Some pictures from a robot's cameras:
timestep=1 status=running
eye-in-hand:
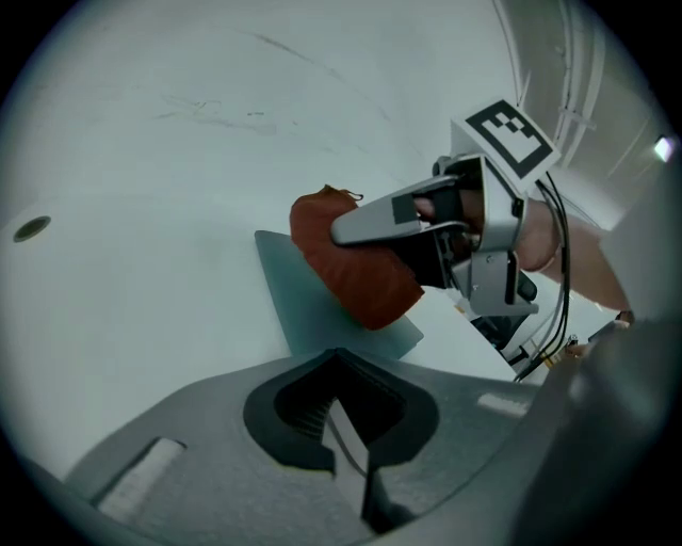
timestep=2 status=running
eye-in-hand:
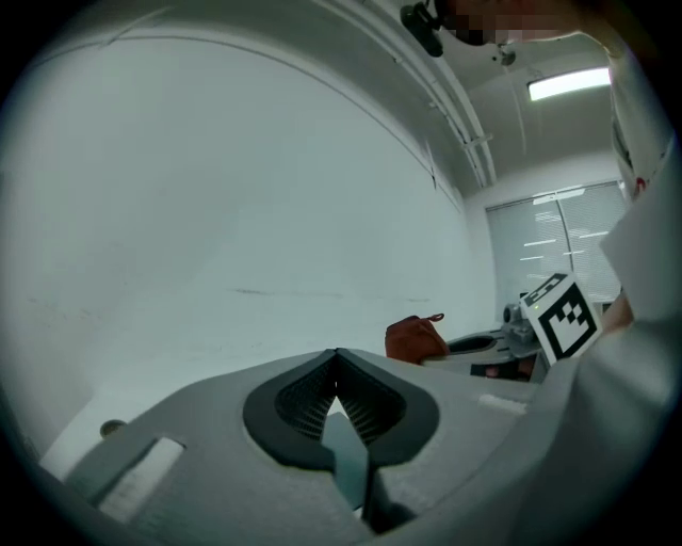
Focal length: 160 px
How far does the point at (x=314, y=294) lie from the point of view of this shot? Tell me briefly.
The camera is 466 mm from the point at (x=314, y=294).
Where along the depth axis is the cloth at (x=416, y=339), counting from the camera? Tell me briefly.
It's 176 mm away.
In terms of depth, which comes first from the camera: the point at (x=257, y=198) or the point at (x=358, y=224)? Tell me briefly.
That would be the point at (x=257, y=198).
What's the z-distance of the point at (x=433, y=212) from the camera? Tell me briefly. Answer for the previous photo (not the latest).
Roughly 99 mm.
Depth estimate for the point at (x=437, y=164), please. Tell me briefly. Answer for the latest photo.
1467 mm or so.
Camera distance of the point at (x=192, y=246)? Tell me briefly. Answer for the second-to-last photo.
144 mm from the camera.
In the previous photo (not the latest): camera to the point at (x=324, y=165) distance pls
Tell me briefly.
303 mm or so.
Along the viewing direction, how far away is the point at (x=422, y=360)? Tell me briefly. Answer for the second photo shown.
The camera is 162 mm from the point at (x=422, y=360).
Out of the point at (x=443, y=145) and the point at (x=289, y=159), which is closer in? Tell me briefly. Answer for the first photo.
The point at (x=289, y=159) is in front.
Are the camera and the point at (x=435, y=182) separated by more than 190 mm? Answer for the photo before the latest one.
no
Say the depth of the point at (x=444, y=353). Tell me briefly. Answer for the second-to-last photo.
Looks like 209 mm.
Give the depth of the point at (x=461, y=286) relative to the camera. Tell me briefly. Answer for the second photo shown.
It's roughly 1388 mm from the lens.
